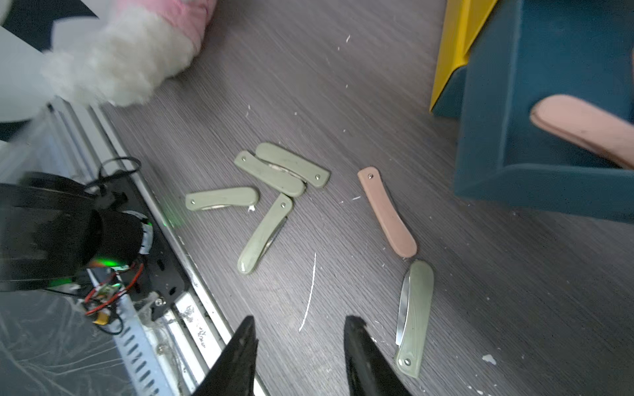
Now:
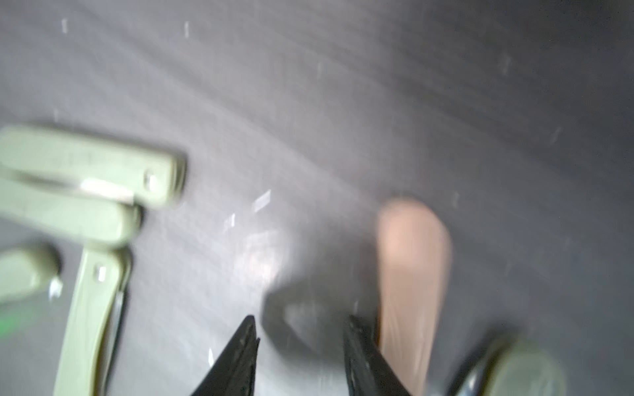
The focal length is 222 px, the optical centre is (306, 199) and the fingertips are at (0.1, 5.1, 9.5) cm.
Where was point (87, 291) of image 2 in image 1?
[275, 210]
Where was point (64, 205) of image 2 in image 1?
[279, 175]
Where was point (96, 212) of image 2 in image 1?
[292, 181]
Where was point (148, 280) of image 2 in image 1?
[298, 215]
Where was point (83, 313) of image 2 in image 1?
[269, 219]
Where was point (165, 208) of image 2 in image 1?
[316, 189]
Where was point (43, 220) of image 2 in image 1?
[267, 178]
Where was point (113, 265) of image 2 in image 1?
[290, 204]
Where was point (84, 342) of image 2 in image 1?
[262, 233]
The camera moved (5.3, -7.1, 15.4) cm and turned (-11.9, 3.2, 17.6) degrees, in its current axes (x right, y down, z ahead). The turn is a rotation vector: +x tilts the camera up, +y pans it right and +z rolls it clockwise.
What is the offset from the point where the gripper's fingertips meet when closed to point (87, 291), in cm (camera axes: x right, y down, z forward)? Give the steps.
Same point in image 1: (275, 210)
Lens distortion: small
Corrected for the turn = (275, 210) rotated by (11.9, -3.2, -17.6) degrees = (260, 175)
Shift in x = 260 - 87 = 173 px
Pixels from centre = 260 - 306 = -46 px
Depth = (focal length * move right - pixels from centre * move ahead) / shift = (222 * 5.3 - (-46) * 15.4) / 173 = (1176.6 - (-708.4)) / 173 = 1885 / 173 = 10.9 cm
Right of the camera ≈ -10.8 cm
Down from the camera ≈ 4.2 cm
Offset = (right, down, depth) - fingertips = (-10.8, 4.2, 10.9) - (0.1, 5.1, 9.5) = (-10.9, -0.9, 1.4) cm
Between the fingers? no
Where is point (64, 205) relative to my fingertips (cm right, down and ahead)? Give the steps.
Same point in image 1: (279, 175)
Lens distortion: small
Corrected for the turn = (279, 175) rotated by (11.9, -3.2, -17.6) degrees = (251, 139)
Shift in x = 251 - 64 = 187 px
Pixels from centre = 251 - 306 = -55 px
Depth = (focal length * move right - pixels from centre * move ahead) / shift = (222 * 5.3 - (-55) * 15.4) / 187 = (1176.6 - (-847)) / 187 = 2023.6 / 187 = 10.8 cm
Right of the camera = (x - centre x) * depth / focal length = (64 - 306) * 10.8 / 222 = -11.8 cm
Down from the camera = (y - centre y) * depth / focal length = (205 - 199) * 10.8 / 222 = 0.3 cm
Offset = (right, down, depth) - fingertips = (-11.8, 0.3, 10.8) - (0.1, 5.1, 9.5) = (-11.9, -4.8, 1.3) cm
Between the fingers? no
